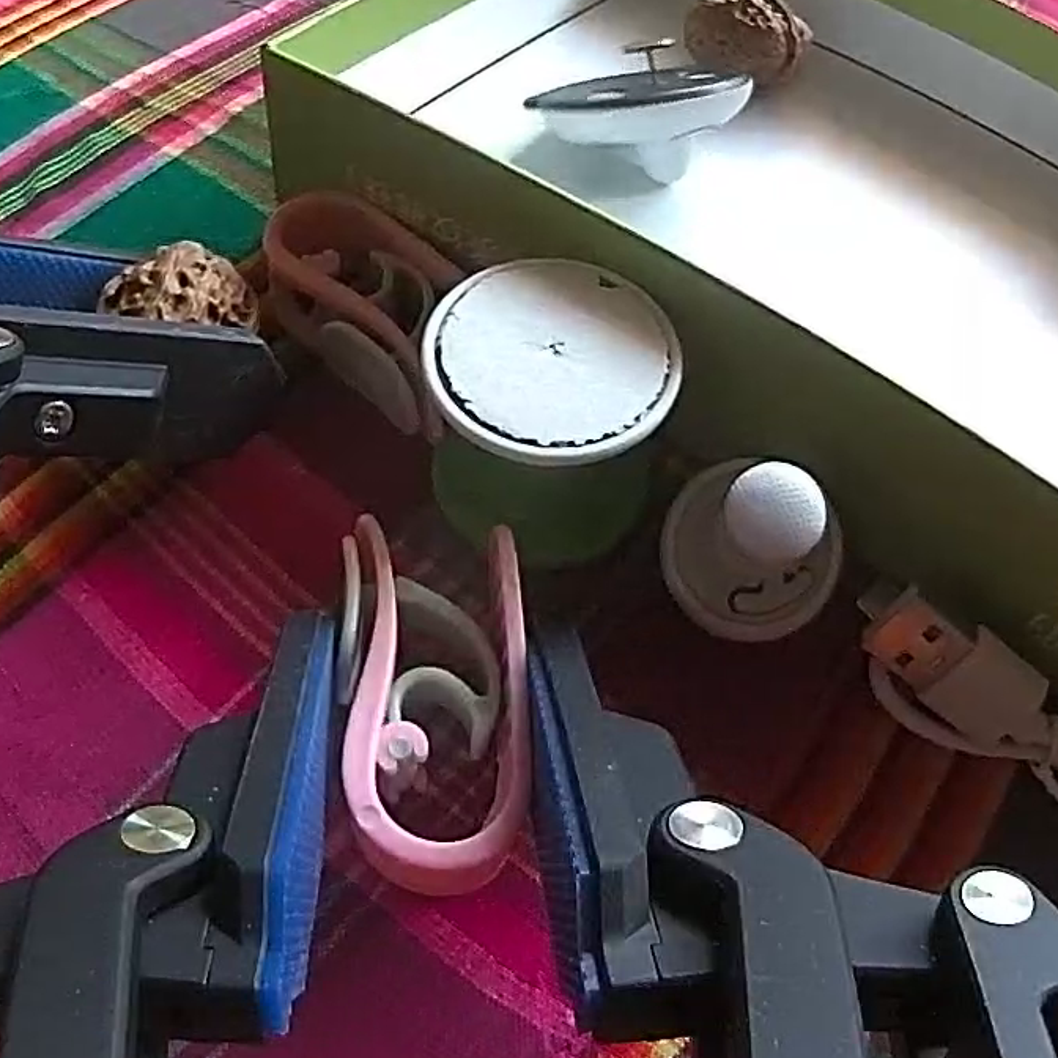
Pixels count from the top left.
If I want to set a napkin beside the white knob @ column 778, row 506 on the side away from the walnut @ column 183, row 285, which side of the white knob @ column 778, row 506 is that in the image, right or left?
Right.
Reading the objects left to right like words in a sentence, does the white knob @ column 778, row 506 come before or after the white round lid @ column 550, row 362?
After.
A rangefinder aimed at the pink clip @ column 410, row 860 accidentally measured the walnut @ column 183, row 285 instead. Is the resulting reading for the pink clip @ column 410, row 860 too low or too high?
Too high.
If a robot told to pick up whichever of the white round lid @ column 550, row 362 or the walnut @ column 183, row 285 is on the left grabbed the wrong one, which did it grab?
The white round lid.
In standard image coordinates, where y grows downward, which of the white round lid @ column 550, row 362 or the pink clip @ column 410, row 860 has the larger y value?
The pink clip.
